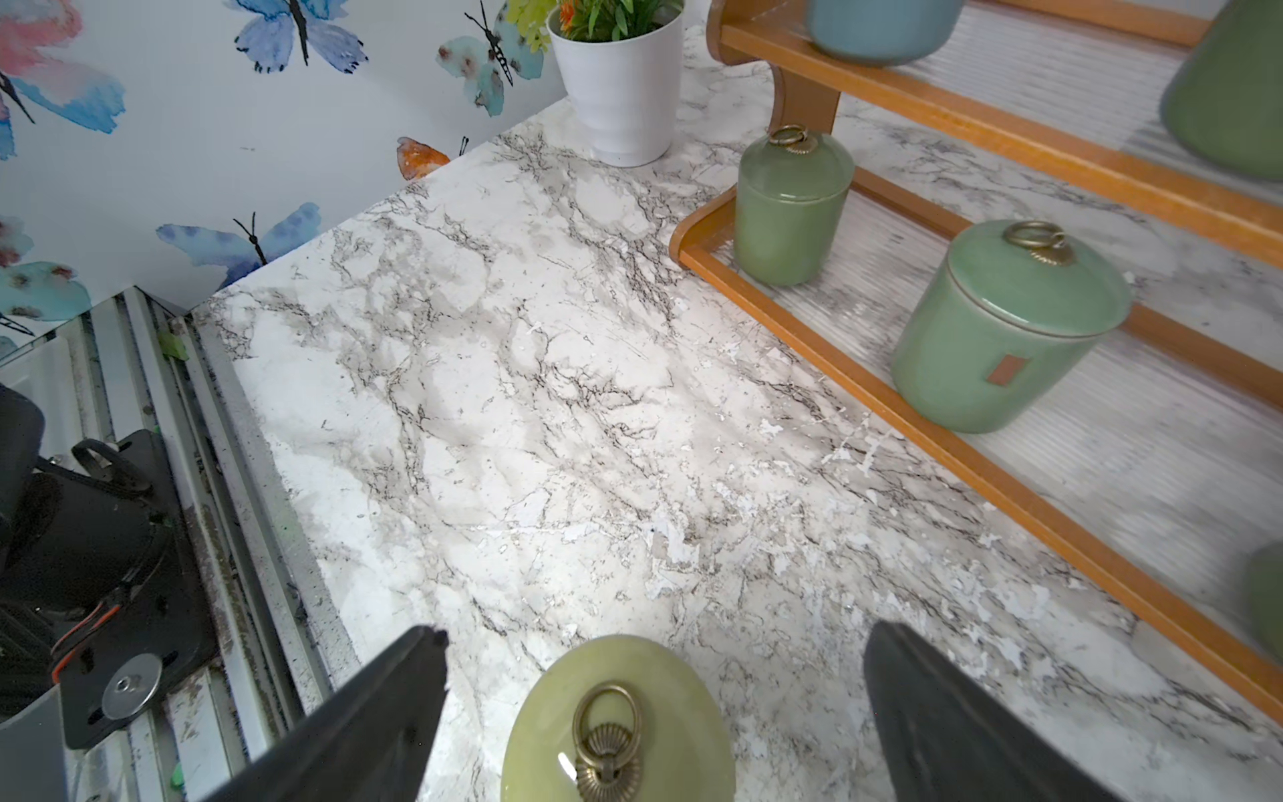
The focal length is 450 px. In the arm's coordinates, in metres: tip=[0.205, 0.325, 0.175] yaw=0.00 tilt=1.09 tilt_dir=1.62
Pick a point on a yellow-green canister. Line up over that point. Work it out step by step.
Yellow-green canister: at (619, 723)
Where the gripper would land: (664, 688)
Error right in the picture ≈ -0.015 m
Error up in the picture ≈ -0.009 m
Picture right, in the arm's axes = (cos(yaw), sin(yaw)) = (cos(0.00), sin(0.00)) = (1.000, 0.000)
Picture up, in the arm's axes = (-sin(yaw), cos(yaw)) = (0.000, 1.000)
Move = error right * picture right + error up * picture up = -0.015 * (1.000, 0.000) + (-0.009) * (0.000, 1.000) = (-0.015, -0.009) m
Target = tip + move = (0.205, 0.325) + (-0.015, -0.009) = (0.190, 0.316) m
Distance to move = sqrt((-0.015)^2 + (-0.009)^2) = 0.017 m
Lined up to begin with (within 0.02 m)? 0.017 < 0.02, so yes
